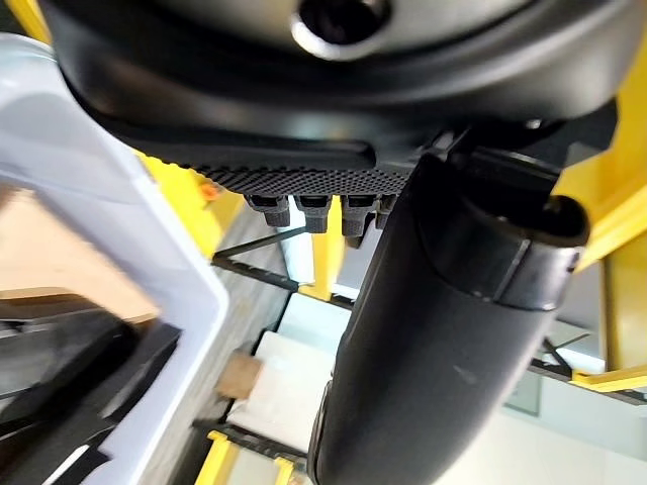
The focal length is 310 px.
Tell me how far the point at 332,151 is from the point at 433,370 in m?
0.05

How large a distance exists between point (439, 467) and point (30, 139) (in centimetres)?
30.6

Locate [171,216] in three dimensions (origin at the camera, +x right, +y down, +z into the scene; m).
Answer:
(-0.161, -0.037, 0.297)

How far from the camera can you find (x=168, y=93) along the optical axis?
0.05m

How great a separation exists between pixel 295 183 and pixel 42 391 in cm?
34.7

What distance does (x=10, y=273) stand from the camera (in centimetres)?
23.9

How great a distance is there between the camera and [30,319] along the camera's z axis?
255 millimetres

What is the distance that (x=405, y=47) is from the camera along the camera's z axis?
0.159 feet

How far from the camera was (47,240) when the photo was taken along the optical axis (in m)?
0.26

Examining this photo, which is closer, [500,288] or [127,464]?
[500,288]

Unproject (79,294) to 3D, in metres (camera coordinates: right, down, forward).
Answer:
(-0.250, 0.038, 0.296)

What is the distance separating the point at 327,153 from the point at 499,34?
0.03m

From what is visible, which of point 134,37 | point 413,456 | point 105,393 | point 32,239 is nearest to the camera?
point 134,37

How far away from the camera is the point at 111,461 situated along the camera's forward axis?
357 millimetres

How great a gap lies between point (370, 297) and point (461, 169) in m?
0.03

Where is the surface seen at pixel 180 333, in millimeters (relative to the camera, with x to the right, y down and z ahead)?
(-226, 114, 441)

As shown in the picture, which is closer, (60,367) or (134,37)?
(134,37)

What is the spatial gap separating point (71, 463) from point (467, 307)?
0.43 meters

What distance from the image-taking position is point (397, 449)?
75mm

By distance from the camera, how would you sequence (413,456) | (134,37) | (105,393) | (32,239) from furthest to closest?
(105,393)
(32,239)
(413,456)
(134,37)

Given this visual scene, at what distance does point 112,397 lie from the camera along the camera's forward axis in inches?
13.67

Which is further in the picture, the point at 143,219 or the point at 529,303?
the point at 143,219

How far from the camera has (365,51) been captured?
0.160 ft
